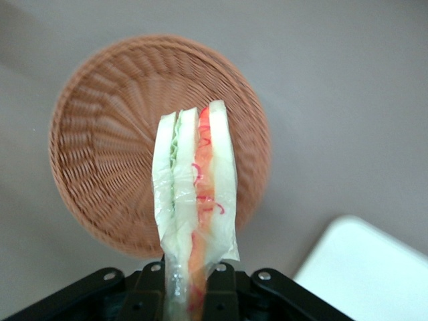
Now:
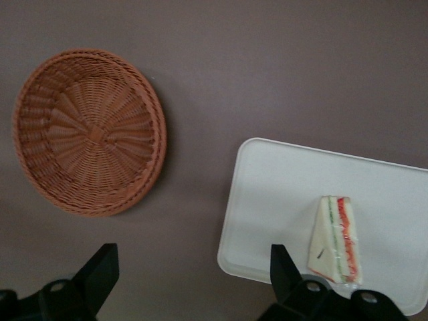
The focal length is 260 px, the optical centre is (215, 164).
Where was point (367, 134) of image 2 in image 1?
out of view
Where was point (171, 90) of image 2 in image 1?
[275, 129]
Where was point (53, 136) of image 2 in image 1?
[102, 128]
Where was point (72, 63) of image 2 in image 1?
[170, 53]
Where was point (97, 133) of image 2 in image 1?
hidden
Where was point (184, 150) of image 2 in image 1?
[263, 205]
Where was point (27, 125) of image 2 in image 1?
[76, 108]
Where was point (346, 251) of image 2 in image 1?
out of view
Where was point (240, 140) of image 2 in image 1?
[333, 217]
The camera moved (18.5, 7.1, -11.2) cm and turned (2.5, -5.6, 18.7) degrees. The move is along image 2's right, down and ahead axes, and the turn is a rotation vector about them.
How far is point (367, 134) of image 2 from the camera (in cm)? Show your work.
Same point in image 1: out of view, so can't triangulate
Depth ≈ 44.3 cm
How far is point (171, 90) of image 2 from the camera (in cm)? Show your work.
Same point in image 1: (275, 129)
Lens distortion: small
With the camera's turn undone = (275, 129) rotated by (-2.5, 5.6, -18.7) degrees = (289, 118)
Shift in x = 289 − 171 = 118 px
Pixels from centre = 289 − 215 = 74 px
Depth = (focal length × move right − pixels from centre × move ahead) ÷ shift = (260 × 18.5 − 74 × (-11.2)) ÷ 118 = (4810 − (-828.8)) ÷ 118 = 5638.8 ÷ 118 = 47.8 cm
